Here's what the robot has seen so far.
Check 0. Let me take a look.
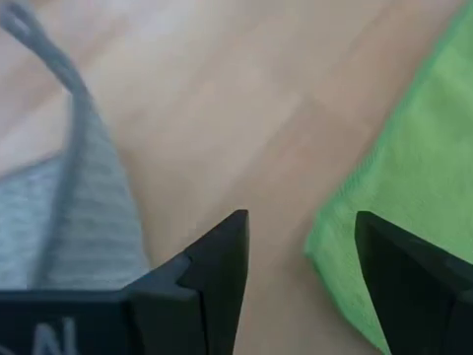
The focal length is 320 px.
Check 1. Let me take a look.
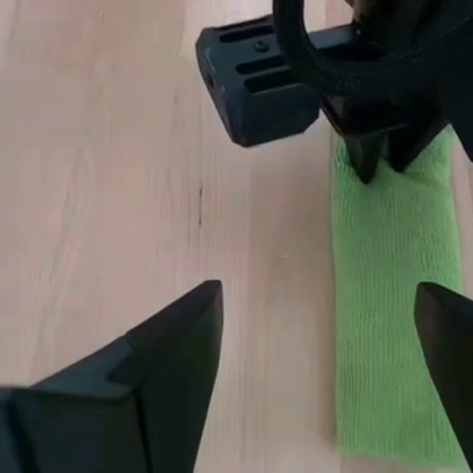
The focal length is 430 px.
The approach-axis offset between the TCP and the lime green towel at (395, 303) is 10 centimetres.
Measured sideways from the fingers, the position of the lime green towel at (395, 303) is 5 centimetres right.
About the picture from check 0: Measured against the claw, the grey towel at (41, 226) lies left.
